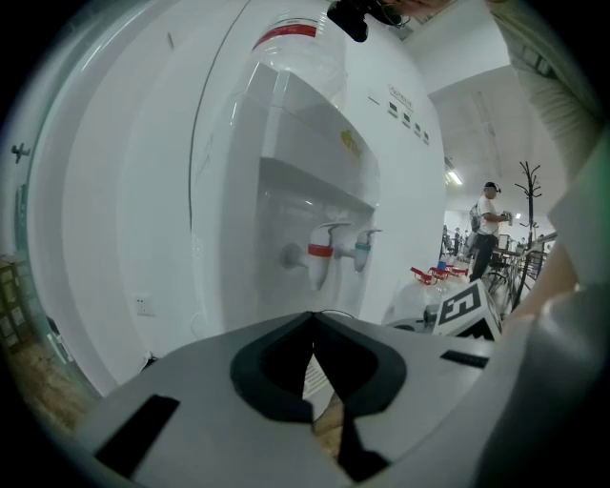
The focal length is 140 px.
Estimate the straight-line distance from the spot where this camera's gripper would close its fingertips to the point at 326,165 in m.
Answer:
0.142

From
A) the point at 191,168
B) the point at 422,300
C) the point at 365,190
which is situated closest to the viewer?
the point at 365,190

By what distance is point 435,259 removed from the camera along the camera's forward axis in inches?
37.91

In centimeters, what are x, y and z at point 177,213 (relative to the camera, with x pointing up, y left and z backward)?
(8.9, 38.5, -34.1)

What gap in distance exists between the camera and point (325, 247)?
13.5cm

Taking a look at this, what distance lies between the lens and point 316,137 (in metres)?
0.125

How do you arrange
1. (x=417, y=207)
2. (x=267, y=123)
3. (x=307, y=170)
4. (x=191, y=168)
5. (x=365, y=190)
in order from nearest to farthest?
(x=267, y=123)
(x=307, y=170)
(x=365, y=190)
(x=191, y=168)
(x=417, y=207)

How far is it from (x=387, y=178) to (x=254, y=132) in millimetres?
732

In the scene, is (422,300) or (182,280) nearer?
(182,280)

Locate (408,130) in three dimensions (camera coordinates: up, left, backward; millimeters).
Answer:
(722, -644, -653)

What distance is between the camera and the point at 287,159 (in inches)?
4.26

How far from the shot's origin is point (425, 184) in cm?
77.1

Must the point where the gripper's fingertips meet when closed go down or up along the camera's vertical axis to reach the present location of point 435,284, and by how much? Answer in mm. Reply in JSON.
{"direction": "down", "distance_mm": 171}

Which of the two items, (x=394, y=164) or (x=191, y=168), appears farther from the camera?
(x=394, y=164)

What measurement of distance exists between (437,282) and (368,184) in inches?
31.74

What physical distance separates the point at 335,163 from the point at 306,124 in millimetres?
55

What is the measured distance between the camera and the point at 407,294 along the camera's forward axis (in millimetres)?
683

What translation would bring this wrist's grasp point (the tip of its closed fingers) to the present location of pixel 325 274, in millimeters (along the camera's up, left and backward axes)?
(23, -11, -29)

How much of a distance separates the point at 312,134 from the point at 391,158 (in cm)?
74.4

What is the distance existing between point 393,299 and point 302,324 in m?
0.933

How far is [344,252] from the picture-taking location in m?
0.240

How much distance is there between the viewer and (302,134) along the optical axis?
0.113 metres

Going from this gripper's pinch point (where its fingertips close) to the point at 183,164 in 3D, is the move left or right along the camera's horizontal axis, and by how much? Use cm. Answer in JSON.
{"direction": "left", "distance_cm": 37.9}

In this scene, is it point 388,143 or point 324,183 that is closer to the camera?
point 324,183

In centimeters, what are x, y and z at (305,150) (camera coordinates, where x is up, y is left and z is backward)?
(8.7, 0.1, -11.9)

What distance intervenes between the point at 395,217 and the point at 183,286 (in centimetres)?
95.7

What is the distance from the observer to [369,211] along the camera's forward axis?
26.8 cm
